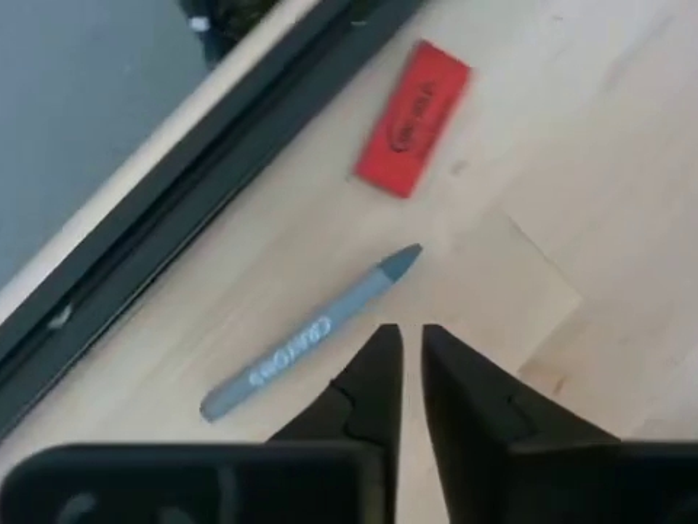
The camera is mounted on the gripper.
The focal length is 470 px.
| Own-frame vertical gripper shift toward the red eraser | Up. |
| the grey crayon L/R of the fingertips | Left. |
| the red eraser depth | 14.9 cm. |
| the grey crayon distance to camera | 15.3 cm. |
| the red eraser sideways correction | Right 0.3 cm. |
